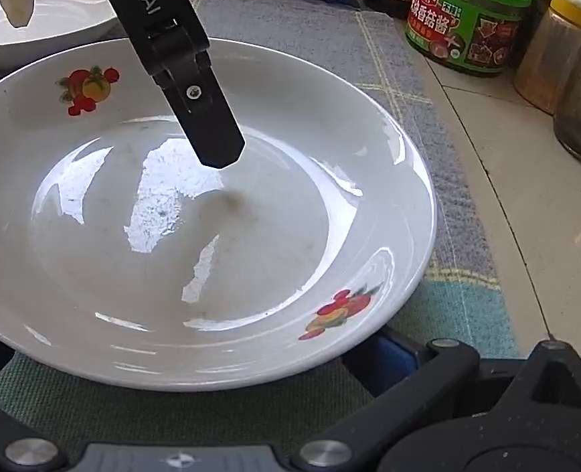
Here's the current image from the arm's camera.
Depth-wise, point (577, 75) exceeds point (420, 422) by twenty-four centimetres.
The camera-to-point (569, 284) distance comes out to twenty-three centimetres.
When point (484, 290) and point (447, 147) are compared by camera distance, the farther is point (447, 147).
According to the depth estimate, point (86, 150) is eighteen centimetres from the camera.
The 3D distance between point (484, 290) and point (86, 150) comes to eighteen centimetres.
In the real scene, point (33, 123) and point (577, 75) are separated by thirty-five centimetres, point to point.
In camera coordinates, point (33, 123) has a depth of seventeen centimetres.
